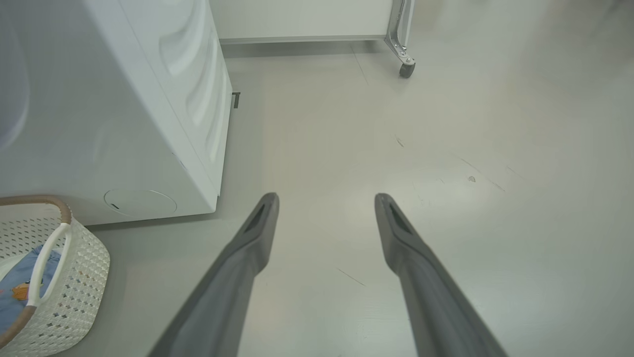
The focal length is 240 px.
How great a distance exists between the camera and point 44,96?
0.832 feet

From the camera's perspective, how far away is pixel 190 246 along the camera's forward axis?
49.1cm

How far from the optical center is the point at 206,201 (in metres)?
0.464

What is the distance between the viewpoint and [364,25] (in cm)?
88.8

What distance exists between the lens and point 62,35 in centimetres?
21.4

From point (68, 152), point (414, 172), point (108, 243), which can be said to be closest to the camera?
point (68, 152)

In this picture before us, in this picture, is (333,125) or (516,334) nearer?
(516,334)

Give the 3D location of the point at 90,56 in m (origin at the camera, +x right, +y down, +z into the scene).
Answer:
(-0.223, -0.139, 0.233)

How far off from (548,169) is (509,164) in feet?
0.358

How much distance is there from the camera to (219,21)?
2.680ft

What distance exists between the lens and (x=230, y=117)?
74.8 centimetres

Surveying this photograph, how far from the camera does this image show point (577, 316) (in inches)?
16.17

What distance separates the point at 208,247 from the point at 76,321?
22.0 cm

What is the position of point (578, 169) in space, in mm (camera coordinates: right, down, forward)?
(730, -70, 630)

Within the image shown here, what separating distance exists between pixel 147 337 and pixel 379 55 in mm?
1167

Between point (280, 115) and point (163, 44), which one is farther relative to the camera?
point (280, 115)

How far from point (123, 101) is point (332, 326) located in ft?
1.437

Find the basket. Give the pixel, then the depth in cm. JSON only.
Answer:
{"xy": [74, 278], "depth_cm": 35.0}

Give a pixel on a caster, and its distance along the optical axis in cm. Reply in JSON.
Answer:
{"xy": [406, 69], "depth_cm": 86.6}
